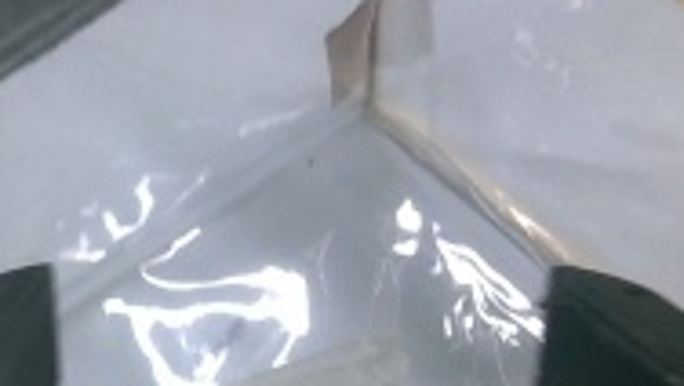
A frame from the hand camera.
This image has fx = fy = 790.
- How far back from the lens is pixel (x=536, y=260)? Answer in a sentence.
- Pixel (x=536, y=260) lies at roughly 23.6 centimeters from the camera.
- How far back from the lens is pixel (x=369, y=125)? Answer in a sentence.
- Pixel (x=369, y=125) lies at roughly 26.1 centimeters from the camera.
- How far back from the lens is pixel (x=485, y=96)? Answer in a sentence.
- Pixel (x=485, y=96) lies at roughly 26.9 centimeters from the camera.
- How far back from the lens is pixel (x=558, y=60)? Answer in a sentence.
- Pixel (x=558, y=60) lies at roughly 27.8 centimeters from the camera.
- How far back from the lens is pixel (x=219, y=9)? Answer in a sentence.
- Pixel (x=219, y=9) lies at roughly 29.0 centimeters from the camera.
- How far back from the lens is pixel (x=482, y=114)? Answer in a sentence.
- Pixel (x=482, y=114) lies at roughly 26.5 centimeters from the camera.
